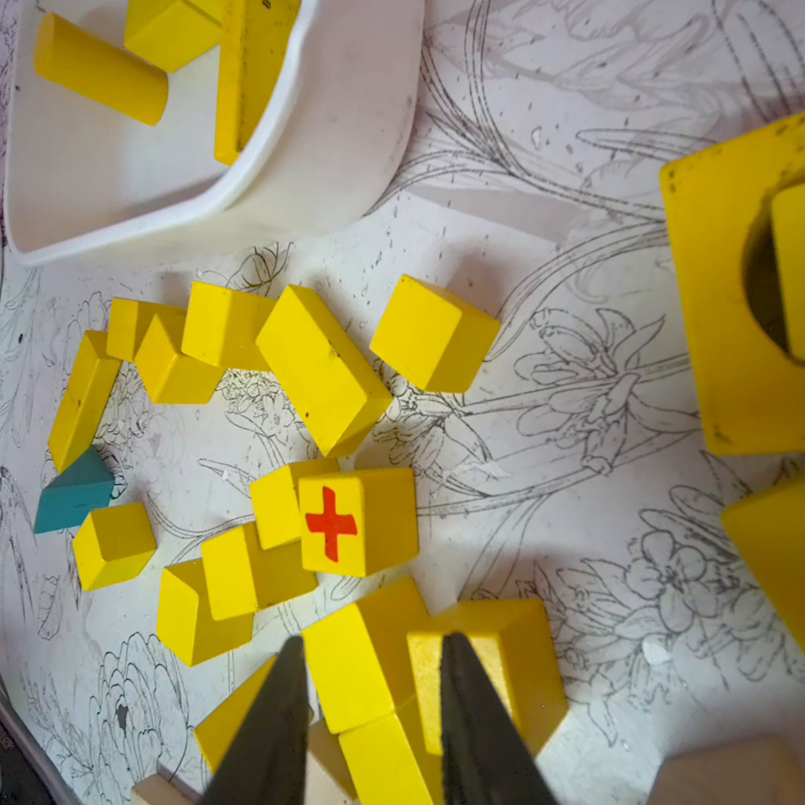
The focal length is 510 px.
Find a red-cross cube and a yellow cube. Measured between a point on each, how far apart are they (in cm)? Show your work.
Red-cross cube: pixel (362, 528), depth: about 15.4 cm
Yellow cube: pixel (432, 341), depth: about 14.6 cm
Gap across the image: about 5.6 cm
Depth gap = 15.4 - 14.6 = 0.8 cm
Distance = sqrt(gap across the image^2 + depth gap^2) = sqrt(5.6^2 + 0.8^2) = 5.7 cm
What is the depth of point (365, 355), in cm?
19.4
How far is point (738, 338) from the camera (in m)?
0.098
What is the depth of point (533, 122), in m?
0.156
